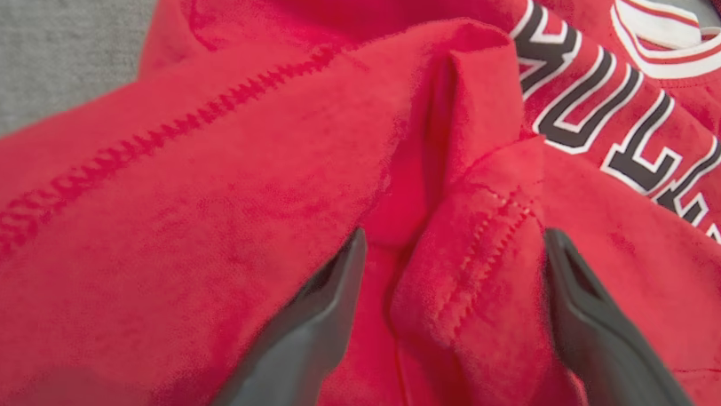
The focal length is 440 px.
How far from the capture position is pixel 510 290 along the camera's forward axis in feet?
0.280

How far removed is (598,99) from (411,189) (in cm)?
7.7

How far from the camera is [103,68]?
0.103m

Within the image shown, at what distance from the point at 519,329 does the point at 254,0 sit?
0.090 m

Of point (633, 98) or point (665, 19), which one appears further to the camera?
point (665, 19)

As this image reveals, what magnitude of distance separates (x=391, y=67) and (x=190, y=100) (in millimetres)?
40

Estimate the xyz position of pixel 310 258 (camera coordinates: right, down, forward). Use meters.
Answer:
(-0.009, 0.011, 0.087)

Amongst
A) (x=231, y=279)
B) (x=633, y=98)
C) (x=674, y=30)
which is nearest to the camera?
(x=231, y=279)

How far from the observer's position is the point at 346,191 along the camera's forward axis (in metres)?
0.090

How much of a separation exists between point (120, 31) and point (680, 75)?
219 mm

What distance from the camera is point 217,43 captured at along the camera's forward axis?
97mm

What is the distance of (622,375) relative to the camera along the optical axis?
0.197ft

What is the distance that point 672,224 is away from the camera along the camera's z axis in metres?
0.138

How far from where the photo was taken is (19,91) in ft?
0.316

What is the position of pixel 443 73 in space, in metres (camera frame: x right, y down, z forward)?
(0.020, -0.031, 0.101)

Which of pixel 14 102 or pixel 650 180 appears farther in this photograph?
pixel 650 180

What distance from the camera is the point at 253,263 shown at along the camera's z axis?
0.083 meters

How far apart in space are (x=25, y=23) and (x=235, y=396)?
0.091m

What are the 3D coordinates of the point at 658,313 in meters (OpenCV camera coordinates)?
(0.102, 0.038, 0.133)

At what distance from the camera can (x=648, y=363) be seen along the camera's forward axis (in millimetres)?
60

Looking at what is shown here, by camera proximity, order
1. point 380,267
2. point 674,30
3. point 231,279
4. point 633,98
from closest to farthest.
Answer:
point 231,279 < point 380,267 < point 633,98 < point 674,30

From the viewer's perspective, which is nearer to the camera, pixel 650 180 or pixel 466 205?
pixel 466 205

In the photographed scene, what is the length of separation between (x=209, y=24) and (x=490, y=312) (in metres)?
0.083
